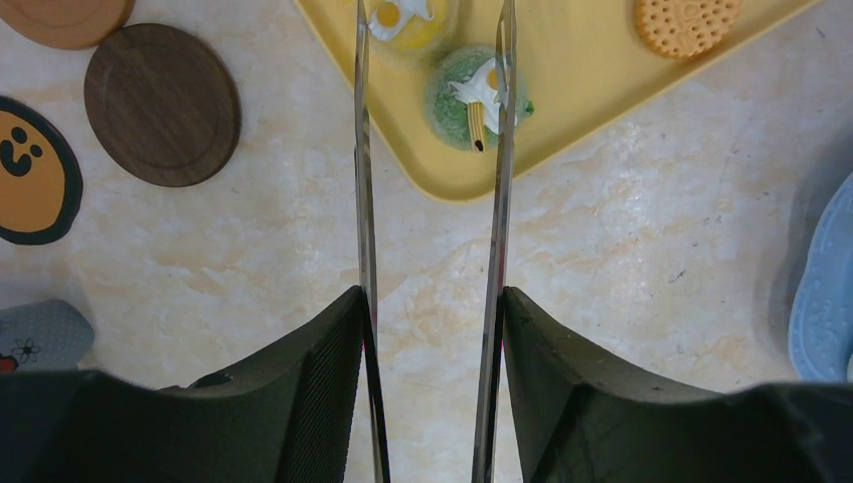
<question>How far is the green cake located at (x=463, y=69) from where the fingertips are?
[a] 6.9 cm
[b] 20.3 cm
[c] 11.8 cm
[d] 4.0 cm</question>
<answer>[c]</answer>
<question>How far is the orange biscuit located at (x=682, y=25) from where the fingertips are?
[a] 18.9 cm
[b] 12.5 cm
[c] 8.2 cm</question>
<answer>[a]</answer>
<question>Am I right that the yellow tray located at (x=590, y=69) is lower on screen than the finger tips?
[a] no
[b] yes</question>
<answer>[a]</answer>
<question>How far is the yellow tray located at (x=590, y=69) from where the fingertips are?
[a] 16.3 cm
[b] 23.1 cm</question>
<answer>[a]</answer>
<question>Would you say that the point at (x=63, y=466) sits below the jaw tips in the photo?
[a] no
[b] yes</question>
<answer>[b]</answer>
